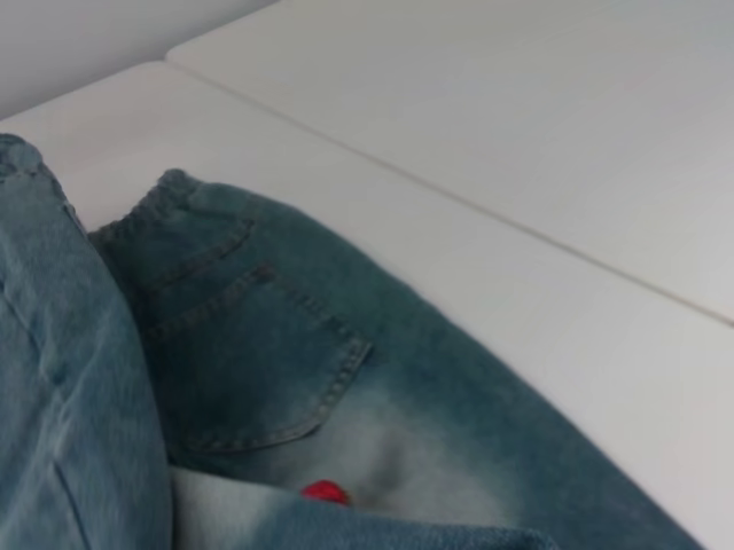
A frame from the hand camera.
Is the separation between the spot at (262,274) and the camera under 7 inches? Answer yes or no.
no
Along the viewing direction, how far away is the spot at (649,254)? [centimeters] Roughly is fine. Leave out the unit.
41
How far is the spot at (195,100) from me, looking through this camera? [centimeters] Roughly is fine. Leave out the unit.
69
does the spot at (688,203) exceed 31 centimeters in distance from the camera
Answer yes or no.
yes
